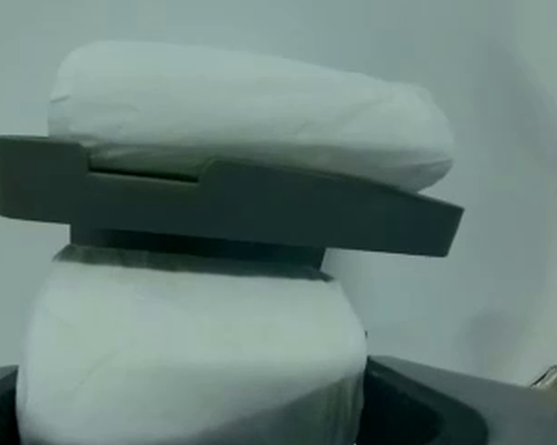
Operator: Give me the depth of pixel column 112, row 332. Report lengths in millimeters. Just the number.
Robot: 58
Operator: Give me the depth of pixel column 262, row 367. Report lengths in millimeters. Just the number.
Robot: 71
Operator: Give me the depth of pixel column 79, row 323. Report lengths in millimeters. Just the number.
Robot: 56
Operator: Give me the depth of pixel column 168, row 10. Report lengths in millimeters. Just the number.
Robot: 122
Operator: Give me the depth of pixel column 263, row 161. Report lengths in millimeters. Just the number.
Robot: 66
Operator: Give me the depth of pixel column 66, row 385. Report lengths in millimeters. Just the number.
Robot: 48
